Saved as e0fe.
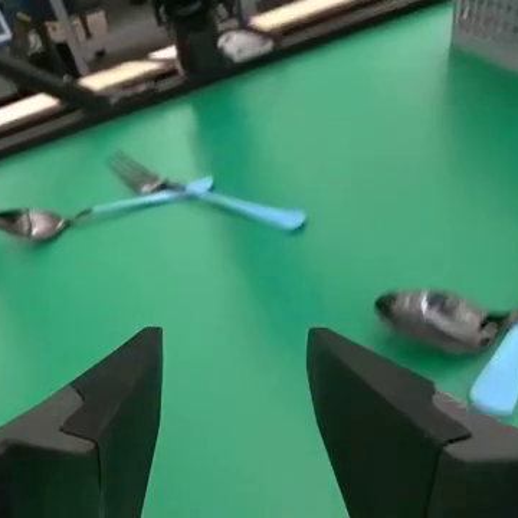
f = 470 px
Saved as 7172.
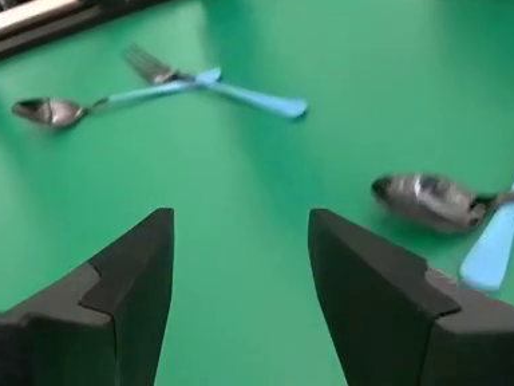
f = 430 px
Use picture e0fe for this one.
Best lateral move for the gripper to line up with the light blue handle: right.
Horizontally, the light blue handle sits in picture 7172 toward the right.
